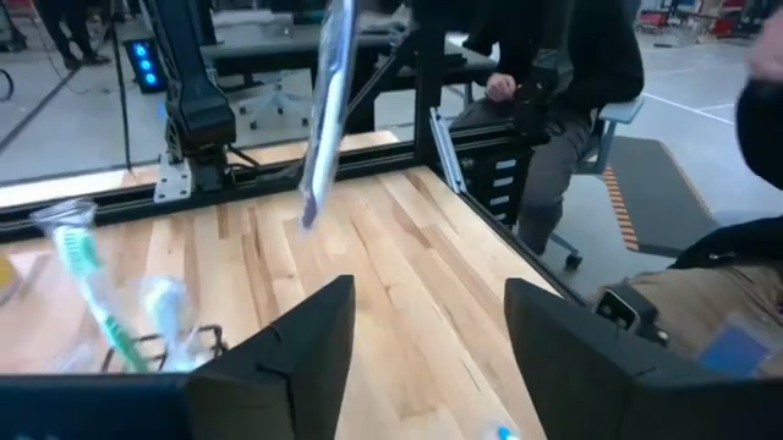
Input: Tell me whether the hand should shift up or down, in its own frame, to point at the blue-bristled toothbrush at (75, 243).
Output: down
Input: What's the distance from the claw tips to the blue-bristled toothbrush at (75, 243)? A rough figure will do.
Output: 24 centimetres
